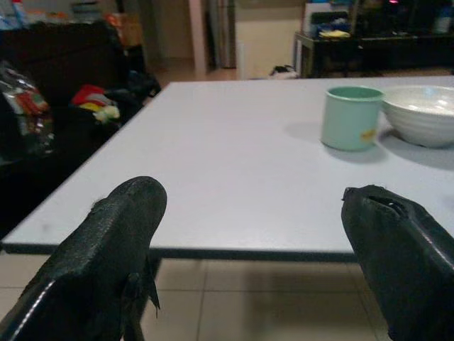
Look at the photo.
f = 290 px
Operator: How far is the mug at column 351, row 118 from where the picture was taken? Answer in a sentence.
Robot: From the viewpoint of this photo, the mug at column 351, row 118 is 39.5 cm away.
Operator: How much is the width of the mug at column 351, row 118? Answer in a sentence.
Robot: Measured across, the mug at column 351, row 118 comes to 7.5 cm.
